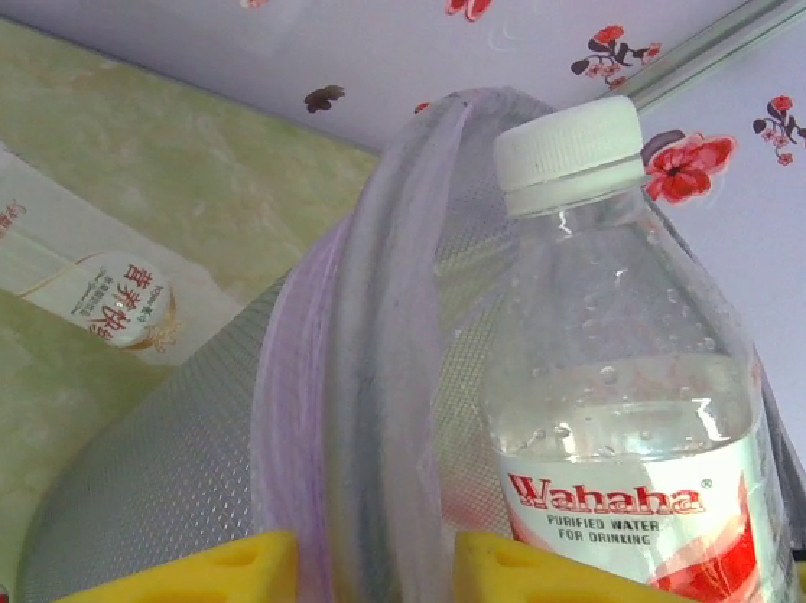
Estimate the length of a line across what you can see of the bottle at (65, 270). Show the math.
True span ≈ 5.9 cm
Opposite edges: (44, 307), (101, 212)
Apparent span = √((101 − 44)² + (307 − 212)²) = 111 px
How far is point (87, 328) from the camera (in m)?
0.317
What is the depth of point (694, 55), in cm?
60.2
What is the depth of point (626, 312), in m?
0.117
